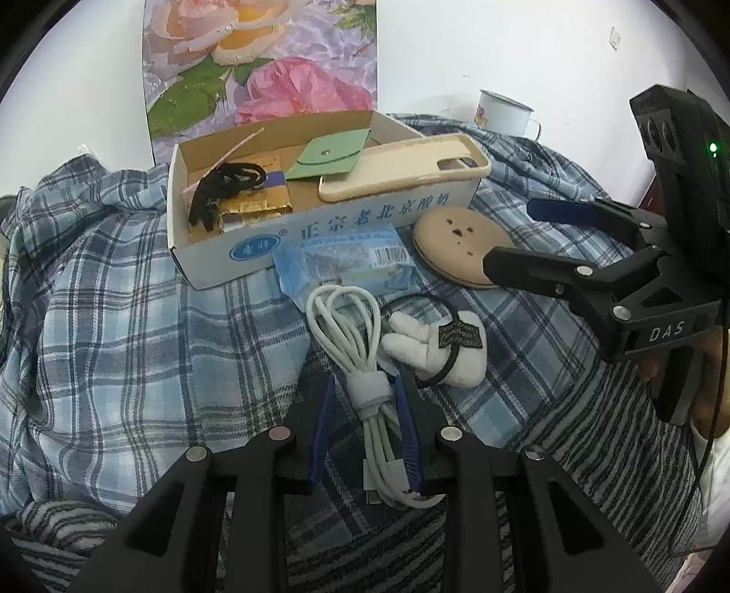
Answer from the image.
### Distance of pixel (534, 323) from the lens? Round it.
0.17 m

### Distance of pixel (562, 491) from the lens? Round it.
0.05 m

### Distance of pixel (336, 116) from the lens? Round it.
0.27 m

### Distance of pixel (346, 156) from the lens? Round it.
0.23 m

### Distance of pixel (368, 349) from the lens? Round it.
0.14 m

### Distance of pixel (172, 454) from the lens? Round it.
0.10 m

